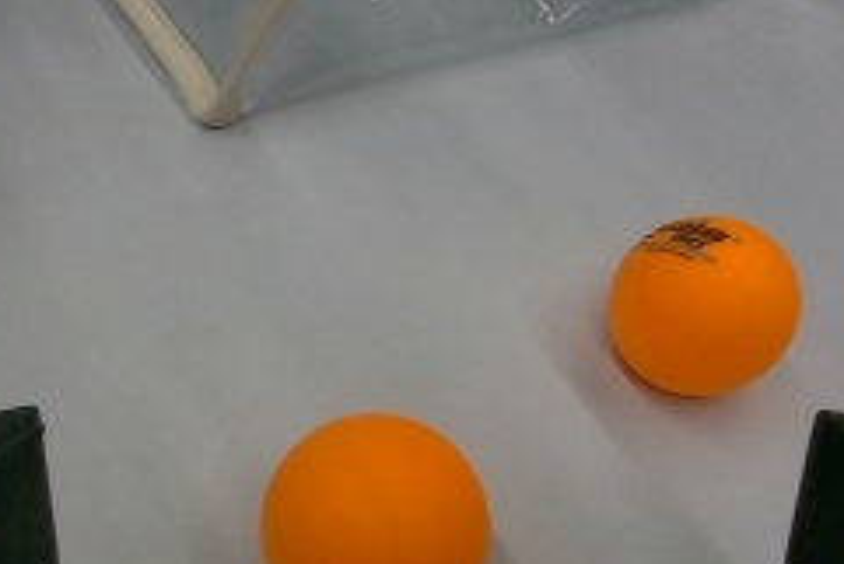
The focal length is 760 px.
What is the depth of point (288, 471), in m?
0.13
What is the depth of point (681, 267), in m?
0.16
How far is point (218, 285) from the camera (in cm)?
18.8
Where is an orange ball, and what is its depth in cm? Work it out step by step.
Position in the image: (376, 499)
Edge pixels: (264, 530), (488, 530)
Size in the image = 488 − 264 = 224 px
Real size ≈ 3.7 cm
Distance = focal length × real size / size in the image = 760 × 3.7 / 224 = 12.6 cm
